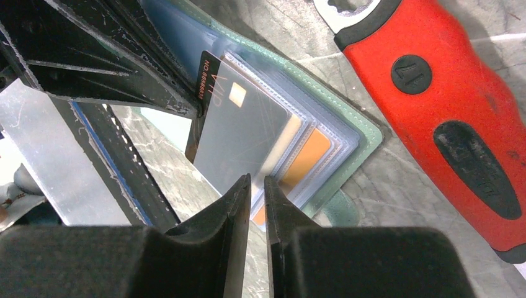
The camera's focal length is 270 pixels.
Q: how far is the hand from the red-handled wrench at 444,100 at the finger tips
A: 3.7 in.
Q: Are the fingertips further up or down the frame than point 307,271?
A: Up.
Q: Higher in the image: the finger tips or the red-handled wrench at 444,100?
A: The red-handled wrench at 444,100.
